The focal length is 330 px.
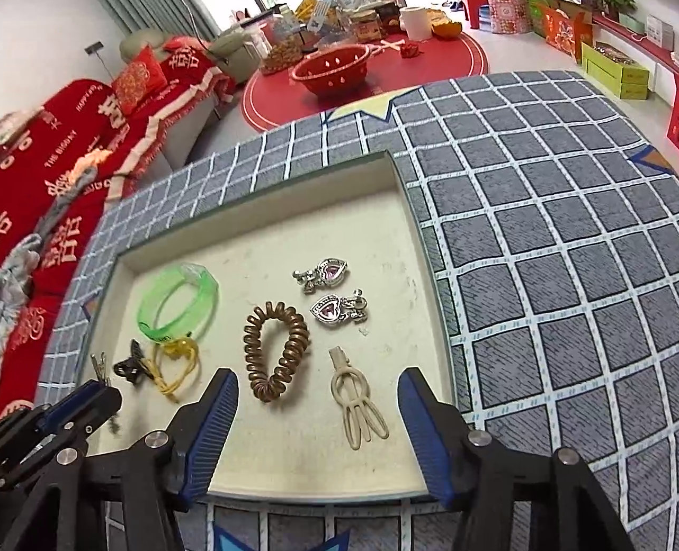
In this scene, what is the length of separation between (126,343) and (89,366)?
0.045m

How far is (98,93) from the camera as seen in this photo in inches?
58.31

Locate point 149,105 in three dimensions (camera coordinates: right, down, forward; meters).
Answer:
(-1.010, -0.949, 1.377)

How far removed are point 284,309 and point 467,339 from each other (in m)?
0.110

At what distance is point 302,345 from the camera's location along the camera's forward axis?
18.4 centimetres

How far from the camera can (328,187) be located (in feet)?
0.794

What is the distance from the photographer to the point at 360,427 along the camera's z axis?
0.512 feet

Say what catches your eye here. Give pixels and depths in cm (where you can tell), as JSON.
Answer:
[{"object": "brown spiral hair tie", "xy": [275, 355]}, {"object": "checked mat", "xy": [564, 276], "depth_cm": 16.3}, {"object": "beige hair clip", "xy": [360, 403], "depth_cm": 16.0}]

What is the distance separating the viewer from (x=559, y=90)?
255 millimetres

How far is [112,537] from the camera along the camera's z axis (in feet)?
0.484

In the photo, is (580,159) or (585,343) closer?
(585,343)

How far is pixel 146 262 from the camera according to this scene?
11.60 inches

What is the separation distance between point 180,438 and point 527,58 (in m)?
1.860

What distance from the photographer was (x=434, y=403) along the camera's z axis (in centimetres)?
9.1

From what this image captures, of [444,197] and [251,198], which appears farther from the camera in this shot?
[251,198]

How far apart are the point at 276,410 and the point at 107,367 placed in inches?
7.61

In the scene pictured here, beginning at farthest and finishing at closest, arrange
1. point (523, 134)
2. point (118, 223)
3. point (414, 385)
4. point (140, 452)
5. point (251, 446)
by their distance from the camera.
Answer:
point (118, 223)
point (523, 134)
point (251, 446)
point (414, 385)
point (140, 452)

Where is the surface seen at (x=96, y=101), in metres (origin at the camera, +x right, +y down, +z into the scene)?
(-1.541, -1.177, 1.452)
